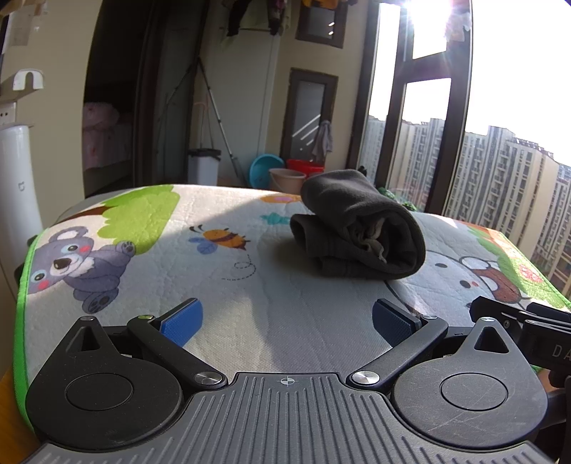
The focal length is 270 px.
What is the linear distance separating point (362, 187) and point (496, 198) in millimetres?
968

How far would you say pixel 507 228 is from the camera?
80.0 centimetres

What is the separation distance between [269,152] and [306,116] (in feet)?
1.55

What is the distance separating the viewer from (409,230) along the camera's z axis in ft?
0.83

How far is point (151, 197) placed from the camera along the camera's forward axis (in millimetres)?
404

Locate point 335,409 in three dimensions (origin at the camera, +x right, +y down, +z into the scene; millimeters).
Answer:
(11, 39, 51)

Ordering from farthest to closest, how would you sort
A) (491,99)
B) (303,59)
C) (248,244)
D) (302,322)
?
(303,59) > (491,99) > (248,244) > (302,322)

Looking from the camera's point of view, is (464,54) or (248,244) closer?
(248,244)

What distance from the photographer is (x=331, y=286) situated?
0.25 m

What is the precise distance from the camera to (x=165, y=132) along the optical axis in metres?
1.98

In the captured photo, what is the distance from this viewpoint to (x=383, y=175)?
1779mm

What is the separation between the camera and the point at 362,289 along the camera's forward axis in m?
0.26

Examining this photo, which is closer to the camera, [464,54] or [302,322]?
[302,322]

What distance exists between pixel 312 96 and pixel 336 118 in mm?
301

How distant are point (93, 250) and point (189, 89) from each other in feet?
7.40

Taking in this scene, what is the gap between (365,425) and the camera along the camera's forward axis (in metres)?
0.04

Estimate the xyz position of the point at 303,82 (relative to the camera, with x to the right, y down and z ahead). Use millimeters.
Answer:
(153, -1382, 2097)
